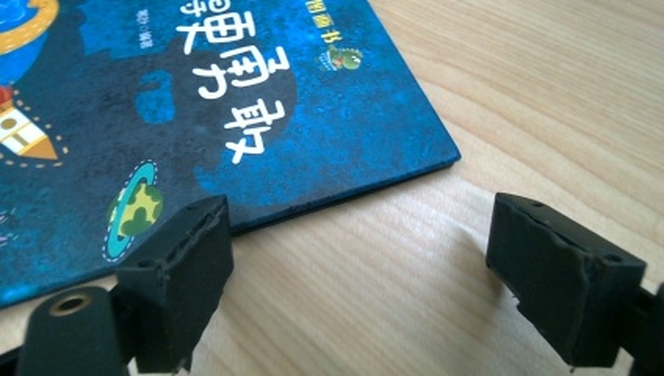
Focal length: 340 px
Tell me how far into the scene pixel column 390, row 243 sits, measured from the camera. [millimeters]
106

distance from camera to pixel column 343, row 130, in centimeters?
10.3

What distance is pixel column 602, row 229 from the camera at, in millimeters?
108

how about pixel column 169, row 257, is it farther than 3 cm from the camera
Yep.

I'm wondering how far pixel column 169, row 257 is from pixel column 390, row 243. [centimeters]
6.5

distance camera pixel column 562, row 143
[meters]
0.122

